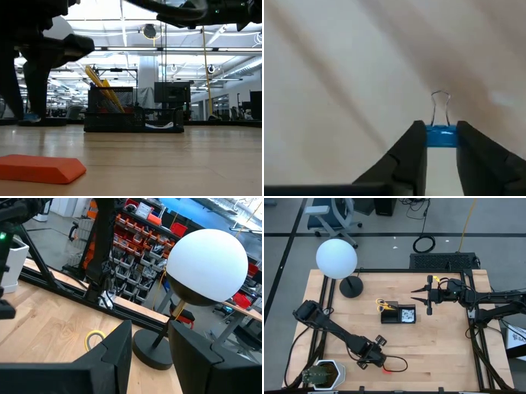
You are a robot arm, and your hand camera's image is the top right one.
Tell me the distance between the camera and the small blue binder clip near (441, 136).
approximately 10.0 centimeters

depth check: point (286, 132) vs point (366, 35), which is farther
point (286, 132)

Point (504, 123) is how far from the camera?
approximately 12.5 centimeters

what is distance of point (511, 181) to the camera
approximately 5.7 centimeters

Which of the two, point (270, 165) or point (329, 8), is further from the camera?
point (270, 165)

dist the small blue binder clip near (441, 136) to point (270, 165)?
approximately 13.0 centimeters

